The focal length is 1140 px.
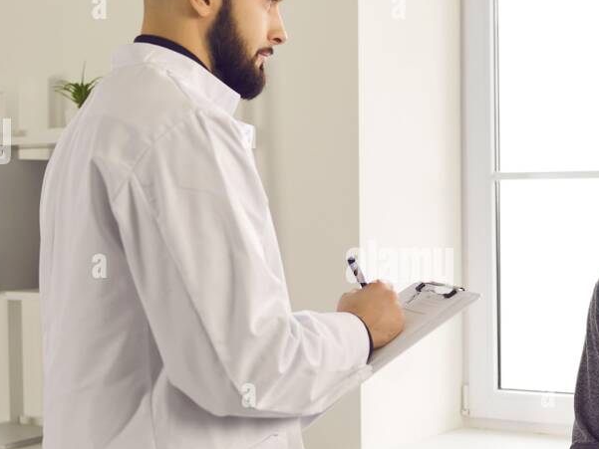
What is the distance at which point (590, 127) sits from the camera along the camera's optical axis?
2.59 metres

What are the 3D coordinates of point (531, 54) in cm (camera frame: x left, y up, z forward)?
(-55, 40, 267)

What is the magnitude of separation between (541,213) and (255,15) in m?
1.34

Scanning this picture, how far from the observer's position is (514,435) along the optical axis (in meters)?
2.61

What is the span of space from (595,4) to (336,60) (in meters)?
0.63

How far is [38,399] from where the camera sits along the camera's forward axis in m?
2.92

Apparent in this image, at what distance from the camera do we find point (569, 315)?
260cm

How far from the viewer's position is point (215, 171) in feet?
4.27

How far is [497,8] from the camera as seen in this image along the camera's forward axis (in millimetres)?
2732

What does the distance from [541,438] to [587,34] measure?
934mm

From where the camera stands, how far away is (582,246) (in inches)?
102

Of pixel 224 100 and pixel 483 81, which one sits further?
pixel 483 81

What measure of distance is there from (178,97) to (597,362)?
2.58ft

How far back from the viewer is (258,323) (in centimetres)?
126

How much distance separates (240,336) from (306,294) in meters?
1.24

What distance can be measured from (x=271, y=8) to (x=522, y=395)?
1.43m

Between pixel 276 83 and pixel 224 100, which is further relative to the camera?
pixel 276 83

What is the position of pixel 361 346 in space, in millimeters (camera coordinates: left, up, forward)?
(-75, -149, 1377)

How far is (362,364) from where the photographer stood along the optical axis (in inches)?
54.3

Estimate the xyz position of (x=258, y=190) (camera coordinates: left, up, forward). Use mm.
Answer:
(47, 39, 1355)

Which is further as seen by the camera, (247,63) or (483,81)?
(483,81)
